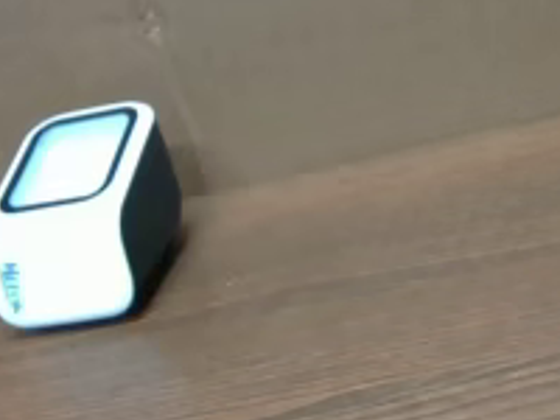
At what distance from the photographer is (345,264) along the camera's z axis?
506 mm

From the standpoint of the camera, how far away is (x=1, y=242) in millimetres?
526

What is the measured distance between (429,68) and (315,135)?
0.305ft

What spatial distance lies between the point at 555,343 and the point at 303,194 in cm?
25.4

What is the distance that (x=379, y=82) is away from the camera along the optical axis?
2.007 ft

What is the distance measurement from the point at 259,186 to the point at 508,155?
0.175 m

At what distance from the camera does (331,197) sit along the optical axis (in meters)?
0.591

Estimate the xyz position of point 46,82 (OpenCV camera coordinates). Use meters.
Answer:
(-0.154, -0.086, 0.648)

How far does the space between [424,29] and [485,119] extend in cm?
7.5

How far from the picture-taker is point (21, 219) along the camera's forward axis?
526mm

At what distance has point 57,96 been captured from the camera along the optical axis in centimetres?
65.2

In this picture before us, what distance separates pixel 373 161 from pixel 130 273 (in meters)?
0.194

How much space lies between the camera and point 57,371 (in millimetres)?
502

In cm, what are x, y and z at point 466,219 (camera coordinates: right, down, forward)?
(10.7, 0.6, 51.0)

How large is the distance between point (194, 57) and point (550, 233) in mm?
276

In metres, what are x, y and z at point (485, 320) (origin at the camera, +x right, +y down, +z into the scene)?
(0.098, 0.052, 0.418)

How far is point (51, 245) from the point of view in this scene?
1.686 ft

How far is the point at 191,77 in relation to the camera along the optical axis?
0.631 meters
